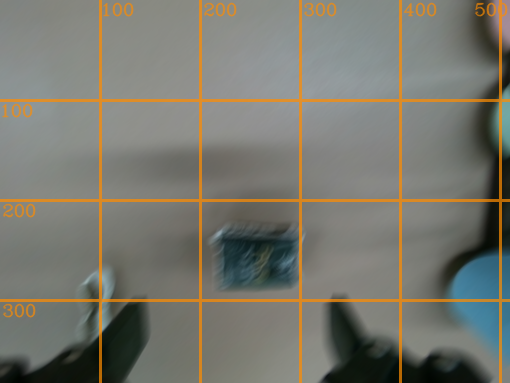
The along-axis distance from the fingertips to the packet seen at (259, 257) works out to 10 cm.
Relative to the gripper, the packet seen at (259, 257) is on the right.
